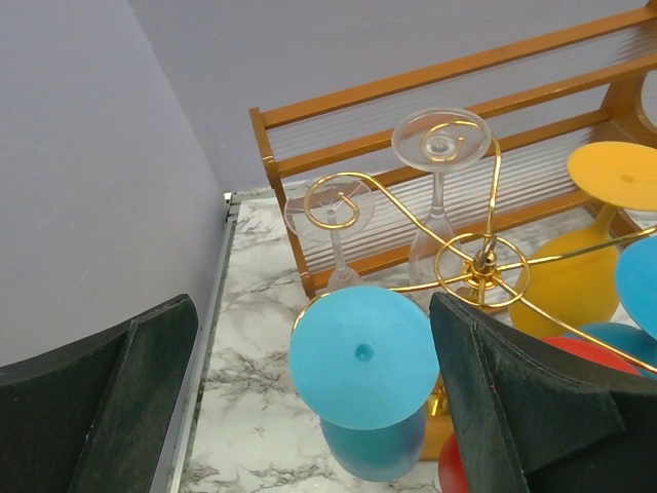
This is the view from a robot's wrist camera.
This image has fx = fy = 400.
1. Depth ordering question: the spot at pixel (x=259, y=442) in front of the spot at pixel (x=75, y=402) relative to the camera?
no
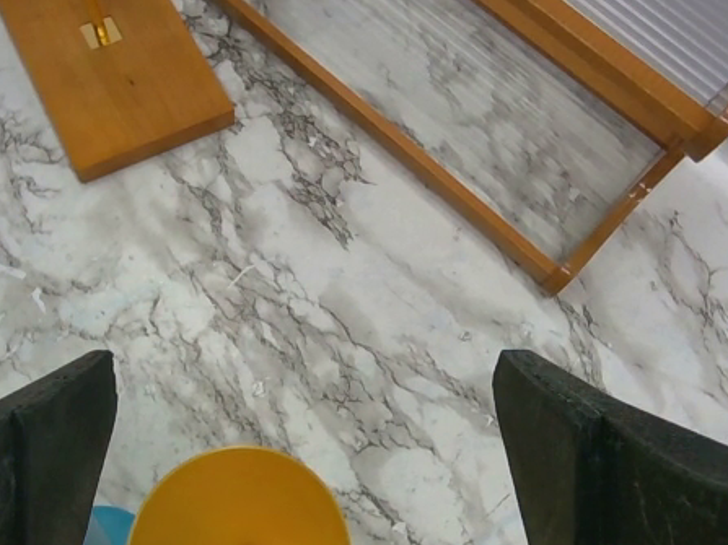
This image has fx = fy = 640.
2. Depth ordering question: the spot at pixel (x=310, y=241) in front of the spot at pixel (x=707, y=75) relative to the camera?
no
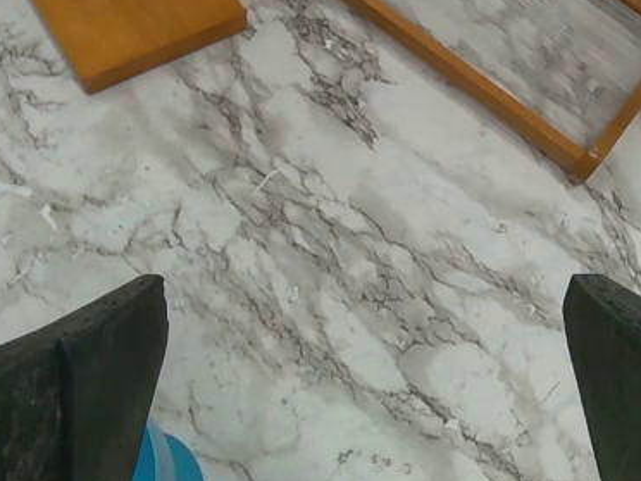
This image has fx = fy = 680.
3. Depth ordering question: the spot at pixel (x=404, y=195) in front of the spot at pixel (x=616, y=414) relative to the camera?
no
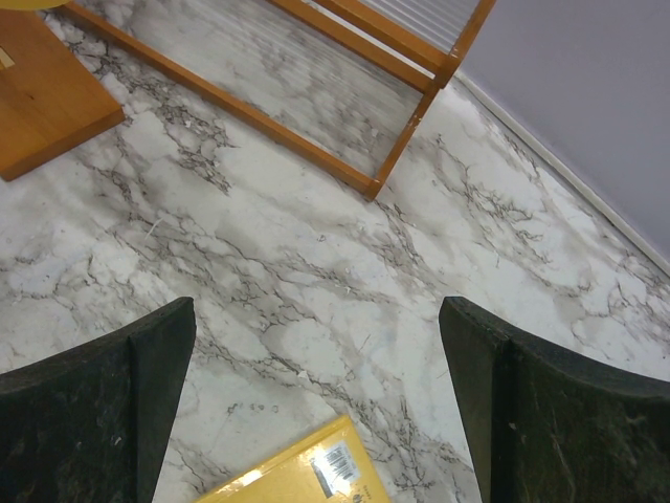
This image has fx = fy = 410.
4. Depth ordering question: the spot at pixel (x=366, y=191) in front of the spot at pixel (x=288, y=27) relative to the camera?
yes
